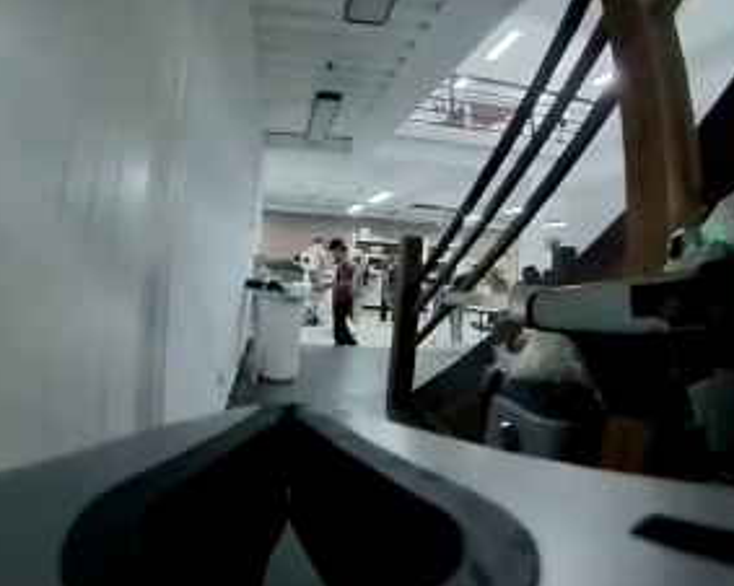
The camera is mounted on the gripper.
Query: Find the real distance, not the image one, between the spot at <538, 356> and the spot at <162, 146>. Use feet. Leave out the unit.
Result: 4.8
Query: Which is nearer in depth, the spot at <154, 92> or the spot at <538, 356>?
Result: spot at <154, 92>
Query: Of the spot at <162, 146> and the spot at <481, 117>, which sits deeper in the scene?
Result: spot at <481, 117>
Query: Quick one: depth of the spot at <260, 343>, in feet? Leave out the unit.
Result: 10.4
Query: What's farther from the viewpoint: the spot at <613, 315> or the spot at <221, 143>?
Result: spot at <221, 143>
Query: Could you tell me how far apart the spot at <260, 343> and the spot at <613, 315> really are, in feet? Leave out the unit.
Result: 10.3
